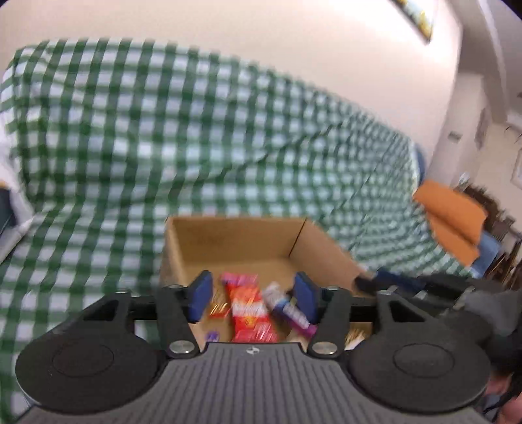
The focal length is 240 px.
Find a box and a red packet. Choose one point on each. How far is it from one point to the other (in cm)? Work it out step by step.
Box: at (269, 248), depth ≈ 49.0 cm
Red packet: at (253, 325), depth ≈ 33.2 cm
Gap across the image ≈ 10.3 cm
Depth gap = 49.0 − 33.2 = 15.8 cm
Total distance = √(gap across the image² + depth gap²) = √(10.3² + 15.8²) = 18.9 cm
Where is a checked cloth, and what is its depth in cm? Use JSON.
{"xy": [126, 134], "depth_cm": 47.7}
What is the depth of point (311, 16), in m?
0.679
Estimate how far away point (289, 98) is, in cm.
68.2
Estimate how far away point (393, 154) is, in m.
1.037
